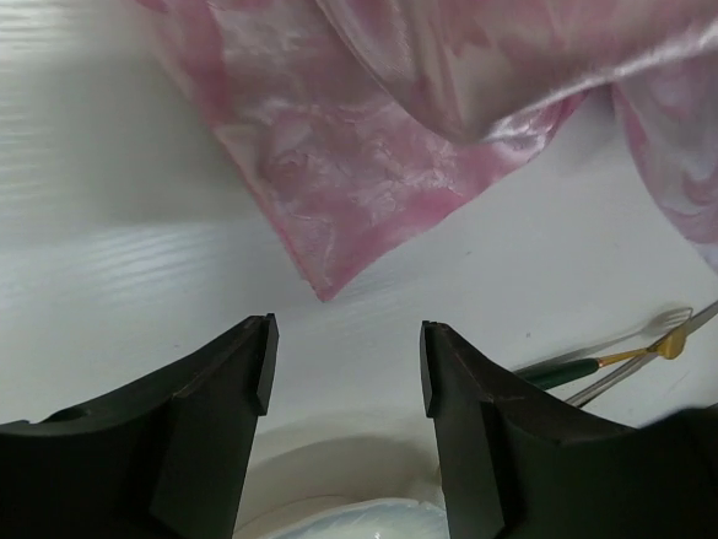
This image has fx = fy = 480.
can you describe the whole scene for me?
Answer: a shiny pink cloth lies on a white surface, with one corner pointing down toward the black gripper jaws. on the right there's some cutlery, including a fork and something with a dark green handle and gold-coloured metal. part of a pale, rounded object shows at the bottom between the jaws.
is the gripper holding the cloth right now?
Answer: no, it isn't
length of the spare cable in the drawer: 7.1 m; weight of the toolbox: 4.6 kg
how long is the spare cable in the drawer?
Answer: the spare cable is 7.1 m long.
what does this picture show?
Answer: it shows a black two-jaw gripper over a white surface with a shiny pink cloth, some cutlery and part of a pale rounded object.
How far away does the surface at (59, 348) sit from the point where this was shot? [inches]
Answer: About 7 in
What's the as-the-crow-flies distance from the cutlery at (622, 356) to the surface at (565, 345)? [inches]
Answer: About 2 in
